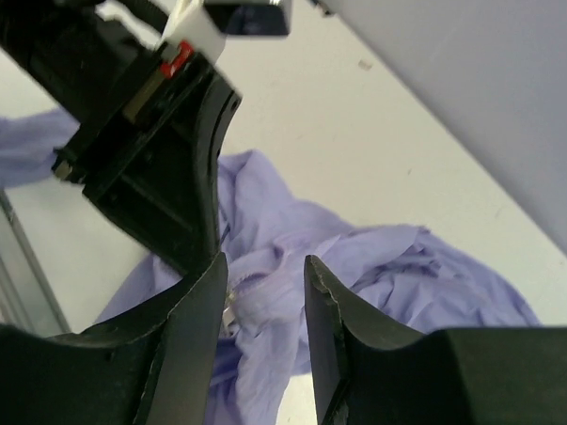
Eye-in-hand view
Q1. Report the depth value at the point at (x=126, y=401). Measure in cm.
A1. about 5.7 centimeters

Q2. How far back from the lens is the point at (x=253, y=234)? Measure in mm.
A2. about 393 millimeters

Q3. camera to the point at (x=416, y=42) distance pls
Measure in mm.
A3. about 709 millimeters

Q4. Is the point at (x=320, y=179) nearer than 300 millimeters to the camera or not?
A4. nope

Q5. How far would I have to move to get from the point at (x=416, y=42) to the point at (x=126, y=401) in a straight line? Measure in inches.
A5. about 31.2 inches

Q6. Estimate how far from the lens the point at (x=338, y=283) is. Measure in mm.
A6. about 114 millimeters

